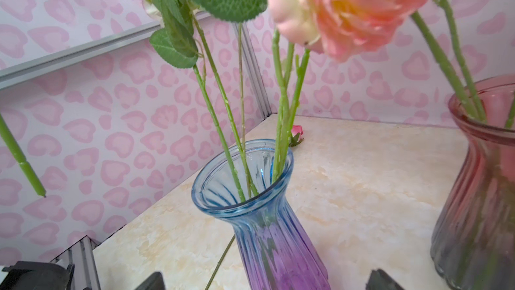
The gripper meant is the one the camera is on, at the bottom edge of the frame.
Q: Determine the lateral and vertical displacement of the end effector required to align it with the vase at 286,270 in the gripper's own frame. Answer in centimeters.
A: You'd move 2.1 centimeters to the right and 11.4 centimeters down.
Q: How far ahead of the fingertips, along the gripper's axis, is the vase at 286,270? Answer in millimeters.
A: The vase at 286,270 is 95 millimeters ahead.
